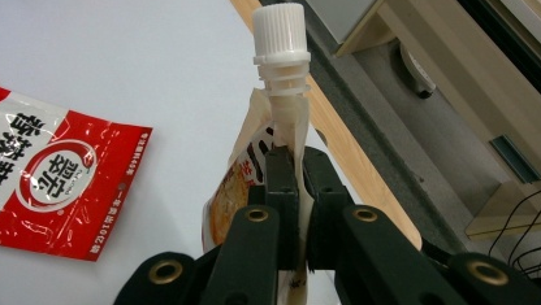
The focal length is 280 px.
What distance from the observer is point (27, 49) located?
34.3 cm

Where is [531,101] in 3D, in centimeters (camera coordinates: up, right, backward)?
(18.4, 94.7, -102.6)

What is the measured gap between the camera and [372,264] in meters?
0.054

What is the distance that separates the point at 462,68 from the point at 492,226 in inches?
28.74

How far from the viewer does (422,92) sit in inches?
68.11

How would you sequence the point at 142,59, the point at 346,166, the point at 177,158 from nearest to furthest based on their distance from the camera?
the point at 177,158
the point at 142,59
the point at 346,166

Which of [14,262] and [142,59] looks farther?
[142,59]

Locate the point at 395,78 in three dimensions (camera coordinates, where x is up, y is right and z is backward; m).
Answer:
(0.454, 0.769, -1.728)

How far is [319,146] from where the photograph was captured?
1.497 ft

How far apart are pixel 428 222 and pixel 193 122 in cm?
131.7

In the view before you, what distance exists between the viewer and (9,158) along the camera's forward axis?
28.4cm

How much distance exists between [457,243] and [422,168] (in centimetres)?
38.7

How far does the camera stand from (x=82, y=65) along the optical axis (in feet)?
1.187

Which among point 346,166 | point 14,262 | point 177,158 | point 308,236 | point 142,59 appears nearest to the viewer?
point 308,236

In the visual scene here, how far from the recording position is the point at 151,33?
0.426 meters

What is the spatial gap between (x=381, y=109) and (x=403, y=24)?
443 millimetres

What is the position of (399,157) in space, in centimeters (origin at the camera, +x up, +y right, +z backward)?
(-2.7, 65.8, -143.8)

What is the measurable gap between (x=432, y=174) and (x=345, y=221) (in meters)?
1.637

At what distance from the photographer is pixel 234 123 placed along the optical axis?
1.352 ft

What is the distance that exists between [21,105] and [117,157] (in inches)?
4.64

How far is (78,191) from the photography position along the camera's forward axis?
29.1 centimetres

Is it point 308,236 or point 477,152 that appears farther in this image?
point 477,152
